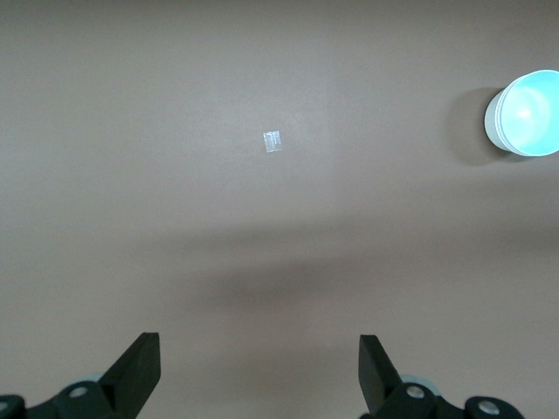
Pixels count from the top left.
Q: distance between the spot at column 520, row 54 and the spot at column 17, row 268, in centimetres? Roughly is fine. 85
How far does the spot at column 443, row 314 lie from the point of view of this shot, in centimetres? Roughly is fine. 57
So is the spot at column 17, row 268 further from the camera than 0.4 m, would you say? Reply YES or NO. YES.
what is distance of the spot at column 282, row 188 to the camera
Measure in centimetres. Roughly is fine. 53
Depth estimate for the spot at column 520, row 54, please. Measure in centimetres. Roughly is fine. 51
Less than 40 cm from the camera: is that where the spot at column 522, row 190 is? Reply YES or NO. NO.
